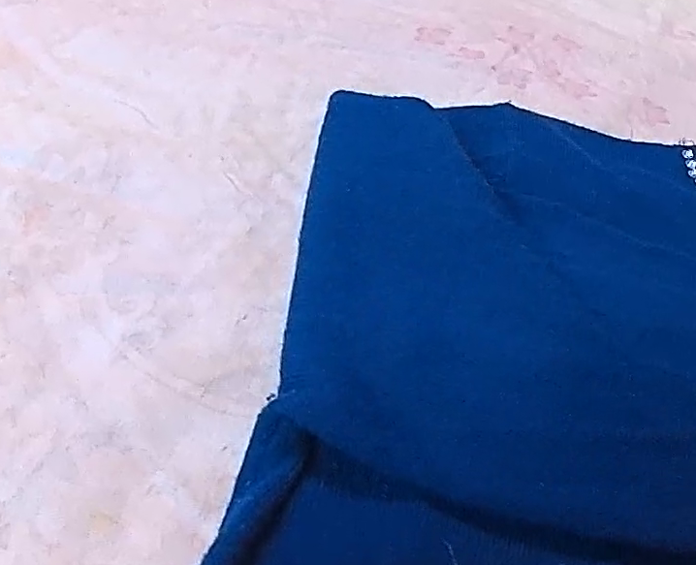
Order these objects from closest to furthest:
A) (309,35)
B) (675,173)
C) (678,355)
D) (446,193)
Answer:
(678,355), (446,193), (675,173), (309,35)

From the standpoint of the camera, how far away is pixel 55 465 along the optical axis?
176 mm

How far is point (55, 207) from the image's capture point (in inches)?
9.51

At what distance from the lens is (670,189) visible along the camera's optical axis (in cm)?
28.3

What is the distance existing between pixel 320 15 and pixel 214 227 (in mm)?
173

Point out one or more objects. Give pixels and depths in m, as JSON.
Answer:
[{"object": "pink blanket", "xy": [27, 214], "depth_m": 0.238}]

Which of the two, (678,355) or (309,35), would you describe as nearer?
(678,355)

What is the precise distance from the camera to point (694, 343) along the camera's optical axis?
0.732ft

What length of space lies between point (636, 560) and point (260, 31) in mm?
291

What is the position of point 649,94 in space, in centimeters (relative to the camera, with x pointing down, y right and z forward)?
(-10.9, 15.8, 36.5)

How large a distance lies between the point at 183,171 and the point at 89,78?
0.085m

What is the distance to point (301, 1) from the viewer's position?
0.375 meters

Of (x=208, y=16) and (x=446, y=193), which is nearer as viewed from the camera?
(x=446, y=193)

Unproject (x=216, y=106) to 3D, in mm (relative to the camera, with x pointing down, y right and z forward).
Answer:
(-74, -56, 293)

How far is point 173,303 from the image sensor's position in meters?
0.218

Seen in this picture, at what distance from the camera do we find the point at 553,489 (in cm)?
17.4

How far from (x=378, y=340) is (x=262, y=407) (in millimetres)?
37

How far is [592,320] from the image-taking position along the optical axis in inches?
8.68
